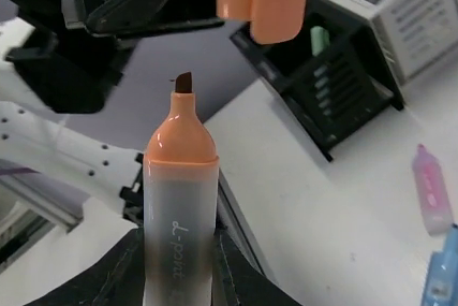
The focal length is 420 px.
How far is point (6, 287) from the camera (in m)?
0.86
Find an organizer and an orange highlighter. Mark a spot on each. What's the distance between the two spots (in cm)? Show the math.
Organizer: at (337, 89), depth ≈ 46.9 cm
Orange highlighter: at (179, 161), depth ≈ 12.8 cm
Difference in the image plane ≈ 19.2 cm
Depth difference = 46.9 - 12.8 = 34.1 cm
Distance = √(difference in the image plane² + depth difference²) = √(19.2² + 34.1²) = 39.1 cm
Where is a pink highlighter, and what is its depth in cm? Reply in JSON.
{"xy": [434, 202], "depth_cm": 39.4}
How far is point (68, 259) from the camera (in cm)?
76.9
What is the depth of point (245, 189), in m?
0.59
